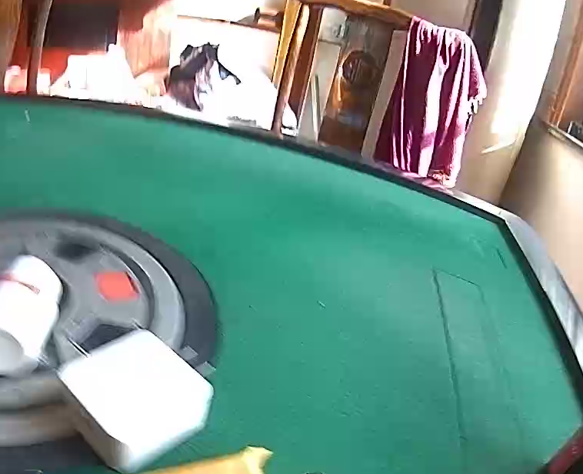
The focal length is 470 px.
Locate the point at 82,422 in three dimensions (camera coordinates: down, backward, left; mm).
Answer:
(73, -166, 83)

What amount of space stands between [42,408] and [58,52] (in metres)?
2.404

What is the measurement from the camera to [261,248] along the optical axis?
347 millimetres

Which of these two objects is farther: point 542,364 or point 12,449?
point 542,364

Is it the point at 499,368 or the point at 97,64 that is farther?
the point at 97,64

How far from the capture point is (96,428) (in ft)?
0.522

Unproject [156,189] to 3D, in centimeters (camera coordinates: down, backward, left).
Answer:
(-4.3, -39.4, 11.3)

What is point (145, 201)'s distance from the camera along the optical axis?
371 millimetres

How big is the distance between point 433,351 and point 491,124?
1621 millimetres

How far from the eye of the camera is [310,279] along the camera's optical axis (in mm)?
329

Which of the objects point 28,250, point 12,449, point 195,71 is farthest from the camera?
point 195,71

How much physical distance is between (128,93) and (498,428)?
189.1 centimetres

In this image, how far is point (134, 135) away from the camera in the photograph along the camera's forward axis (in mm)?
512

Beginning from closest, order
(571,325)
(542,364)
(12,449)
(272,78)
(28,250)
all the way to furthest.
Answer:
(12,449), (28,250), (542,364), (571,325), (272,78)

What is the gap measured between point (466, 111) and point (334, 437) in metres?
1.053

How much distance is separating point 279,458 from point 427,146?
1.040 meters

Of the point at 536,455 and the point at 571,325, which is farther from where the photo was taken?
the point at 571,325

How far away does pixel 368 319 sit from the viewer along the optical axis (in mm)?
306

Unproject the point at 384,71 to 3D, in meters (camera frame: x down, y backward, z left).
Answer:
(-0.427, -1.153, -0.252)

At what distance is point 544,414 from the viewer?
10.97 inches

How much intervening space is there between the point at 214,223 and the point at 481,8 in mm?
1727

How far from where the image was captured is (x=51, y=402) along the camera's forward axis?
0.180 m

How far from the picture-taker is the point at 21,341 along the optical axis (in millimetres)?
178
